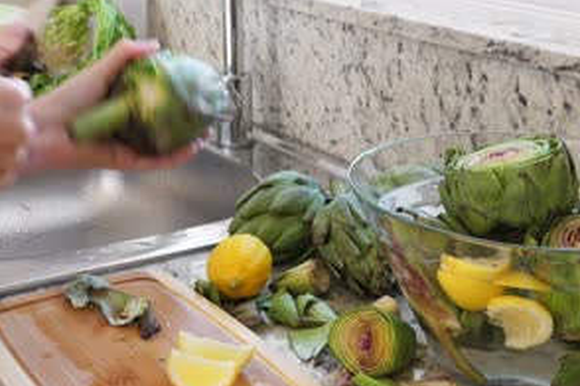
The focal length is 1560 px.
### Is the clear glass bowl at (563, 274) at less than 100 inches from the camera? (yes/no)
Yes

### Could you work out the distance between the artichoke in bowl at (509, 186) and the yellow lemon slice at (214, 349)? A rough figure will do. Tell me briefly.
Around 10 inches, point to point.

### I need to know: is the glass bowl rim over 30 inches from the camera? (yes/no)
Yes

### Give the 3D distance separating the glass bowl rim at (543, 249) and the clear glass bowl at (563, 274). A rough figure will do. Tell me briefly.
Looks like 1 inch.

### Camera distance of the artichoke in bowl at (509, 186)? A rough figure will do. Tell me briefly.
42 inches from the camera.

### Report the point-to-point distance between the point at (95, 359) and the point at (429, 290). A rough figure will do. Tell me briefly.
Best guess: 10 inches.

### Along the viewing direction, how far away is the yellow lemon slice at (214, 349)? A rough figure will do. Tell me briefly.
Roughly 45 inches.

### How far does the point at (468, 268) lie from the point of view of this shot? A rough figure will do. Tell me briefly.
Close to 41 inches.

